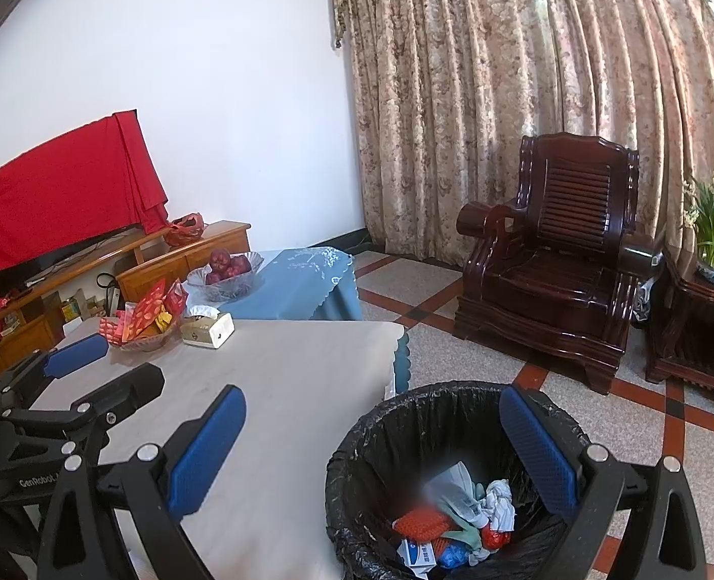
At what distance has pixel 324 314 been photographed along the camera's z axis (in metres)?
1.230

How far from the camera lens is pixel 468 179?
6.274 feet

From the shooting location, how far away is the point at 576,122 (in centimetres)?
119.6

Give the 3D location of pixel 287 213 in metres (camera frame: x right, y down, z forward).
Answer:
(-0.544, -0.594, 2.332)

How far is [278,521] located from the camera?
0.961 ft

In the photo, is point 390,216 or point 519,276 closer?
point 519,276

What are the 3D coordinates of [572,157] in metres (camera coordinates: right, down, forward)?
(1.127, -0.721, 1.242)

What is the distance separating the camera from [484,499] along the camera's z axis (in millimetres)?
403

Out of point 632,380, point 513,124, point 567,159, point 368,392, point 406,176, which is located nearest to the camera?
point 368,392

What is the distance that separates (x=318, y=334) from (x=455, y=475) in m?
0.406

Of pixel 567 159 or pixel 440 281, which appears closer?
pixel 567 159

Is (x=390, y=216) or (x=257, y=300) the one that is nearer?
(x=257, y=300)

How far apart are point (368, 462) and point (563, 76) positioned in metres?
1.983

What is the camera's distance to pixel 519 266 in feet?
4.112

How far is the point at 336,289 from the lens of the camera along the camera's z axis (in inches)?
51.14

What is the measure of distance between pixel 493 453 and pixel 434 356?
3.014 ft

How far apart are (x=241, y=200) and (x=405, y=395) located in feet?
6.525

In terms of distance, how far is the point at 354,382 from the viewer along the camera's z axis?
0.524 metres

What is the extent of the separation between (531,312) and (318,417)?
0.984 m

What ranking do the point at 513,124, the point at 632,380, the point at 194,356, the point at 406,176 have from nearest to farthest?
the point at 194,356 → the point at 632,380 → the point at 513,124 → the point at 406,176

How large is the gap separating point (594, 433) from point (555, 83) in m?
1.786

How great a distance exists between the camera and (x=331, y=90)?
2269 mm

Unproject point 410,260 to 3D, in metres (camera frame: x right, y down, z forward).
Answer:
(0.426, -0.237, 2.437)
